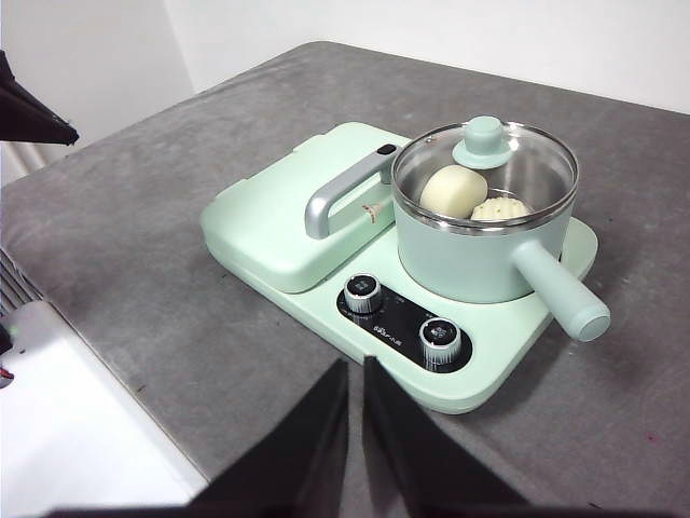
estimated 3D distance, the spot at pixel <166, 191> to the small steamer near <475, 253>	518mm
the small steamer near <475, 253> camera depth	385mm
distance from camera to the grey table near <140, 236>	653mm
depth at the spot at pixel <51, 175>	804mm
